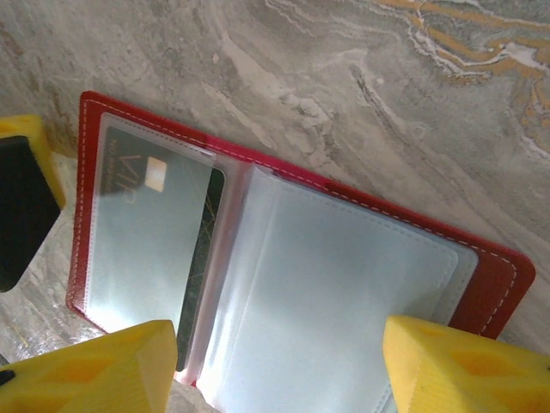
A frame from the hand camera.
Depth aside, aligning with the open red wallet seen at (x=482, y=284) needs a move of 5.4 centimetres right and 1.5 centimetres up.
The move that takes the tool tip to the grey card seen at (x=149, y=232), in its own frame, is 5.1 centimetres left, 0.6 centimetres up and 4.7 centimetres forward.
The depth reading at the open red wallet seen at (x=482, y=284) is 8.9 centimetres.
